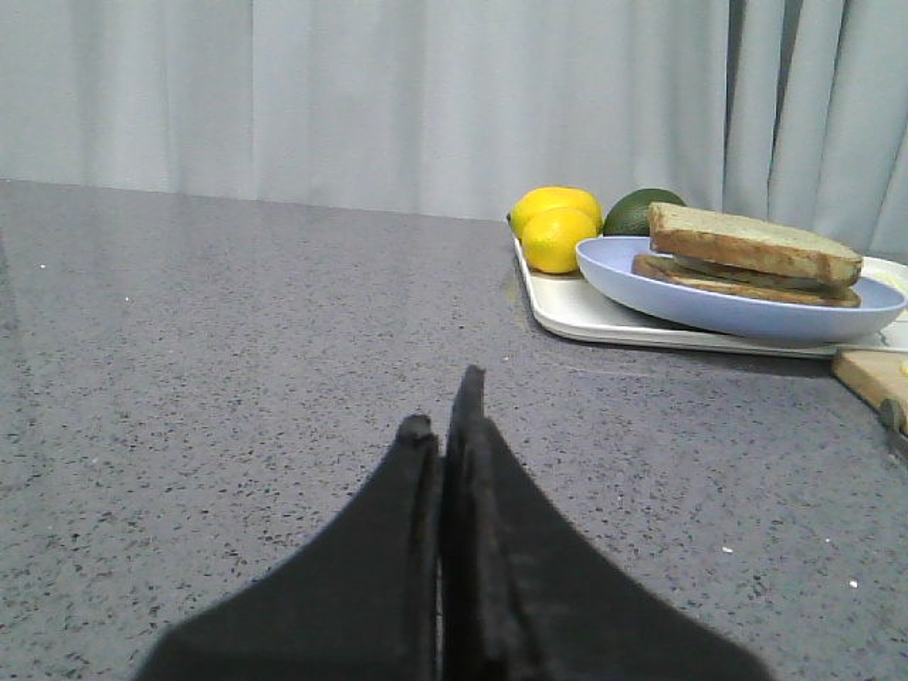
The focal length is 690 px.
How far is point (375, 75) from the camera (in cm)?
73.0
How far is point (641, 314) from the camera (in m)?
0.505
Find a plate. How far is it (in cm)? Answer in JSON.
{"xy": [739, 311], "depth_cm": 41.3}
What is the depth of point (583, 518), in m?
0.276
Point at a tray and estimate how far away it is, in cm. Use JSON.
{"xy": [569, 308], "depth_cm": 51.2}
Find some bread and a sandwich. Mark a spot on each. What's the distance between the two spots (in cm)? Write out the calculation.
Bread: at (742, 241), depth: about 46.9 cm
Sandwich: at (717, 251), depth: about 47.2 cm
Difference across the image: about 1.7 cm
Depth difference = 47.2 - 46.9 = 0.3 cm
Distance = sqrt(difference across the image^2 + depth difference^2) = sqrt(1.7^2 + 0.3^2) = 1.7 cm
